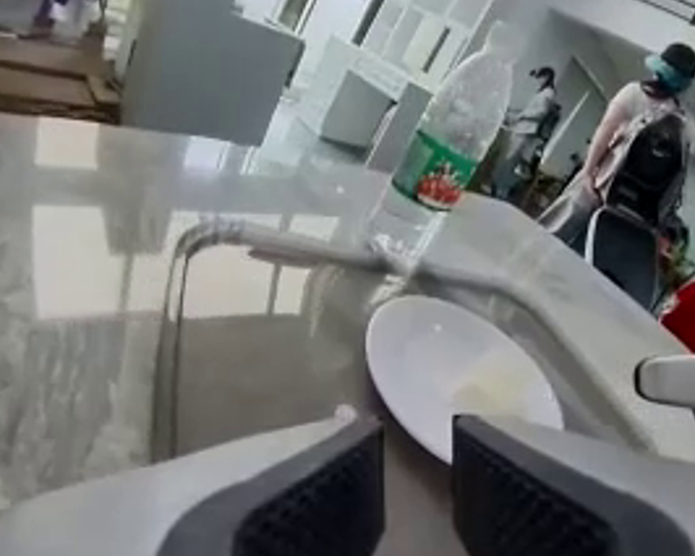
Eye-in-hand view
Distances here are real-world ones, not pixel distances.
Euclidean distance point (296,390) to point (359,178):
35 centimetres
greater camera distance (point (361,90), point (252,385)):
point (361,90)
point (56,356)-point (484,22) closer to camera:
point (56,356)
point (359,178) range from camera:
51 centimetres
